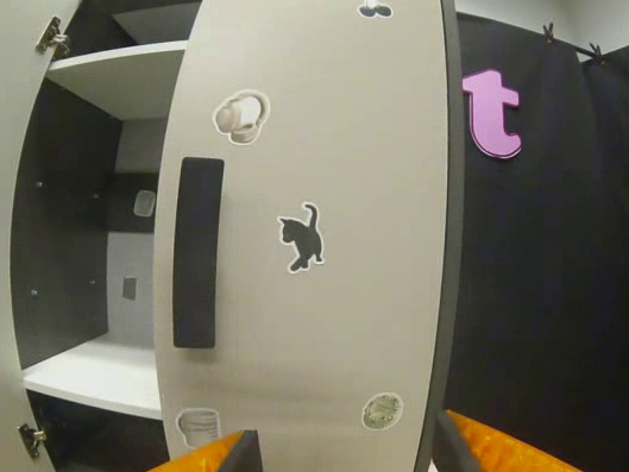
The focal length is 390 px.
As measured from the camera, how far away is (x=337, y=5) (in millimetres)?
341

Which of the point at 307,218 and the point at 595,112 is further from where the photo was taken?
the point at 595,112

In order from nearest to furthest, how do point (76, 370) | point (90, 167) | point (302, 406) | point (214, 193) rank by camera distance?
point (214, 193) < point (302, 406) < point (76, 370) < point (90, 167)

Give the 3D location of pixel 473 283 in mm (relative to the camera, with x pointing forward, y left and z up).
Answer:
(886, -399, -131)

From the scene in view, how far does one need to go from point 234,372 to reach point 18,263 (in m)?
0.33

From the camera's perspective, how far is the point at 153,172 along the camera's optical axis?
0.67 m

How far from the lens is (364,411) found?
1.080 ft

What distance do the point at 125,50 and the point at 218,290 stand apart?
14.69 inches

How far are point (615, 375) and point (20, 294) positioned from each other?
1382 millimetres

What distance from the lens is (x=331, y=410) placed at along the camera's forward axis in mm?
323

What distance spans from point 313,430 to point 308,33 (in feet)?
1.45

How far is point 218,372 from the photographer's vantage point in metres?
0.30

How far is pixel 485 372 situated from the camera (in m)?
0.87

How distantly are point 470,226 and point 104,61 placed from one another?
34.07 inches

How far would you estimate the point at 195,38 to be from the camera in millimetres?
311

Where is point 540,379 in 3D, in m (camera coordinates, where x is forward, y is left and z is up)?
(0.866, -0.640, -0.453)

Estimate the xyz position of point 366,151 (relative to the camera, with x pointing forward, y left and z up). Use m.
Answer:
(0.337, -0.047, 0.088)

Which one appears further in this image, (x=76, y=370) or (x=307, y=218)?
(x=76, y=370)

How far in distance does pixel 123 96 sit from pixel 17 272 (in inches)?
13.69

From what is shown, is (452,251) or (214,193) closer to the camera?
(214,193)

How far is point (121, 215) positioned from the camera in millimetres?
662

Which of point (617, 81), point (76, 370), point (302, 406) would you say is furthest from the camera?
point (617, 81)

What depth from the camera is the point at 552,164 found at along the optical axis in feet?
2.97
